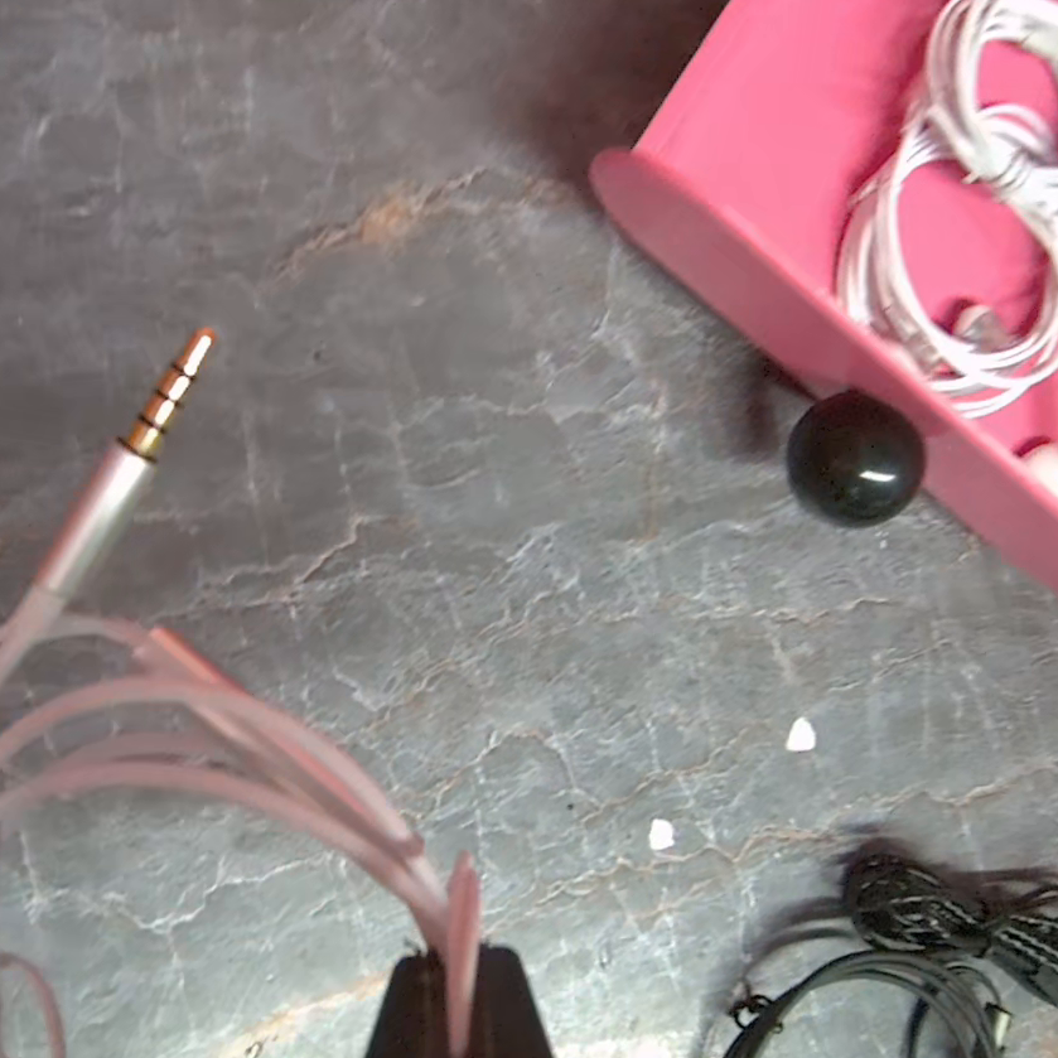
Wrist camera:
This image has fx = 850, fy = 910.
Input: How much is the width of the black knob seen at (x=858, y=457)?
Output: 30mm
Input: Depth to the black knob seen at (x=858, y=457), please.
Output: 193mm
